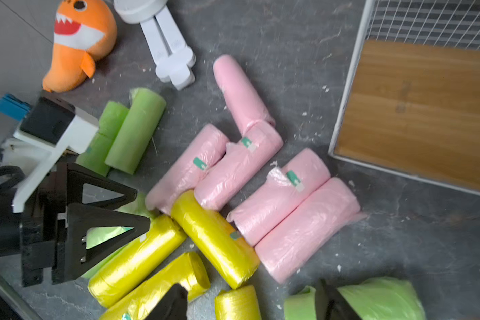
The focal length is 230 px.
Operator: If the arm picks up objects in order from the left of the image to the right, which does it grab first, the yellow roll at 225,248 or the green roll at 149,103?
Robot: the green roll
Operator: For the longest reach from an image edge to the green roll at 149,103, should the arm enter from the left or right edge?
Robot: right
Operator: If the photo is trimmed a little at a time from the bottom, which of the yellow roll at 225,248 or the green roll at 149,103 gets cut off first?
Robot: the yellow roll
